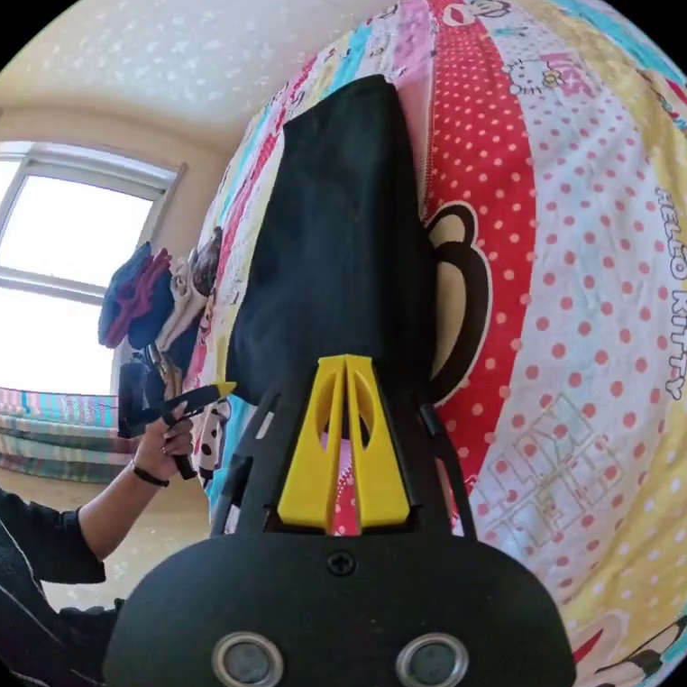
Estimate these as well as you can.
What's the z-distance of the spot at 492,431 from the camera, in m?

around 0.120 m

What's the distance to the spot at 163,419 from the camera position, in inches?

around 11.5 in

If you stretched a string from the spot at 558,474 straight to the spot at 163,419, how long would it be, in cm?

around 42.0 cm

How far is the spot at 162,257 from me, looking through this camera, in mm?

around 610 mm

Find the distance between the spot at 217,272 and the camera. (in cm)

around 56.7 cm

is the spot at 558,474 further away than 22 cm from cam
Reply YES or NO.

NO

